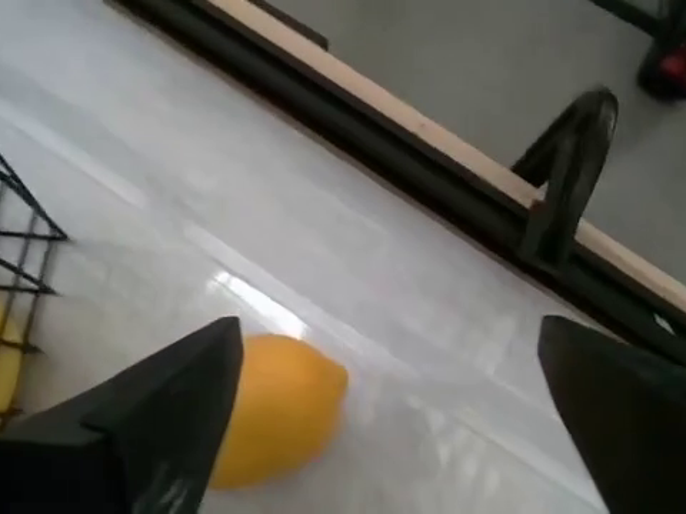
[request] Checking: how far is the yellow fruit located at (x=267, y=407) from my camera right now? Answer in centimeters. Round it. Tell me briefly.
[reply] In this image, the depth of the yellow fruit located at (x=267, y=407) is roughly 17 centimeters.
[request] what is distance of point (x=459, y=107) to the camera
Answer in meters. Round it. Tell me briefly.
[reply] In camera coordinates, point (x=459, y=107) has a depth of 1.27 meters.
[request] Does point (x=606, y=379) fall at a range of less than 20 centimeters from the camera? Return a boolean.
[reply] true
